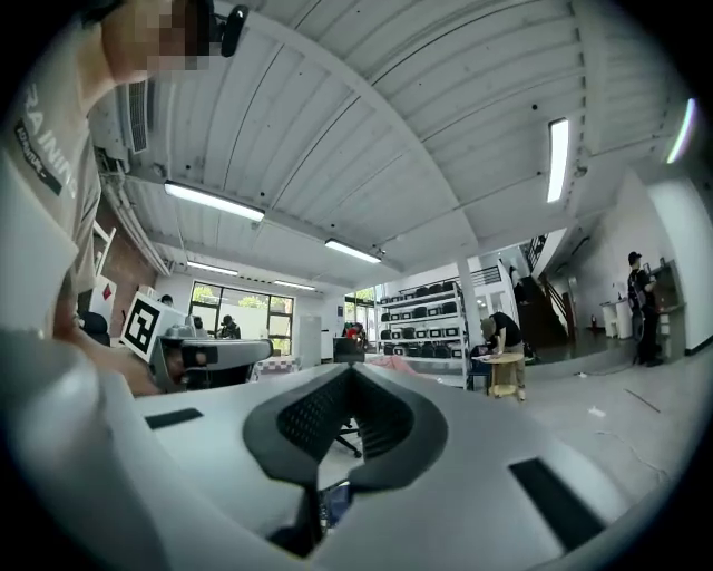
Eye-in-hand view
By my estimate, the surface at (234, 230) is 2.64 meters from the camera.
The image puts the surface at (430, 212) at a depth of 2.38 meters.
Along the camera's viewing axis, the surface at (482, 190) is 1.81 meters out.
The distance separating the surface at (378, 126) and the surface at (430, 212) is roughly 1.55 meters.
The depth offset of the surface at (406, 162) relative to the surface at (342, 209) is -0.76 meters.
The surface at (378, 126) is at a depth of 1.23 meters.
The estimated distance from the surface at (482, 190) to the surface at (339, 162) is 1.95 meters.
